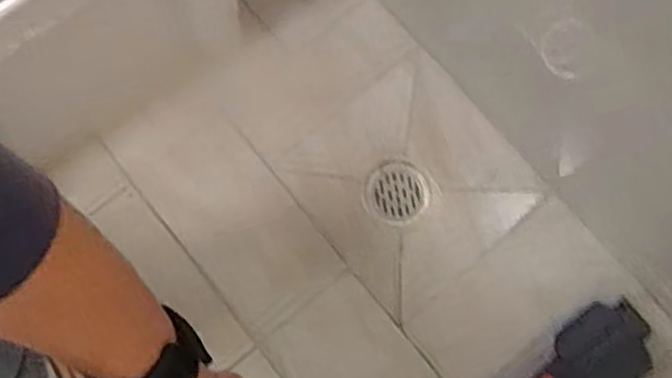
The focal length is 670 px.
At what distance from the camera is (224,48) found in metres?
0.948

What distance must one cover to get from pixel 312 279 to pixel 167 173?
259mm

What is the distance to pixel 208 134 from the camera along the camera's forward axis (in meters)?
0.974

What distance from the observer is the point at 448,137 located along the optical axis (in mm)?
994

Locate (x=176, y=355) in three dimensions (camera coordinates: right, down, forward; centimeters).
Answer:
(-9.4, 9.7, 39.4)

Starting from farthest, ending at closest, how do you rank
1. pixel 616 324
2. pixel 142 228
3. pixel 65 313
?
pixel 142 228 → pixel 616 324 → pixel 65 313

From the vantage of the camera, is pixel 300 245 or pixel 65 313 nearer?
pixel 65 313

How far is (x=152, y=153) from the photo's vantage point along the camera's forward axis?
96.5 cm

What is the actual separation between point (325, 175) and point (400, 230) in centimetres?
13.5

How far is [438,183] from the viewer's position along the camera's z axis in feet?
3.214

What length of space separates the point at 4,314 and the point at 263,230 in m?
0.637

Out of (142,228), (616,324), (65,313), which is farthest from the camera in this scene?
(142,228)

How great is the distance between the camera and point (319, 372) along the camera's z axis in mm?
897

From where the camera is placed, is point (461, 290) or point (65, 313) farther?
point (461, 290)

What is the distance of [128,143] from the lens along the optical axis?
3.138 feet

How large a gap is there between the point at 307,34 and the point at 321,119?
129 mm

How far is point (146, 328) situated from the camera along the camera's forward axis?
36.5 cm

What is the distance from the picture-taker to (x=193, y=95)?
0.962 m

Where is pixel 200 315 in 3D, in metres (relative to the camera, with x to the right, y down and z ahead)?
(-0.189, 0.176, 0.936)

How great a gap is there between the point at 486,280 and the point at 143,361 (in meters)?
0.644

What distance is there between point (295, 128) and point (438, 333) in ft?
1.163

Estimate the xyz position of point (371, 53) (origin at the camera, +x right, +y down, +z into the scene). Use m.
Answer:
(0.053, -0.203, 1.005)

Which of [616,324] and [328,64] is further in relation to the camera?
[328,64]
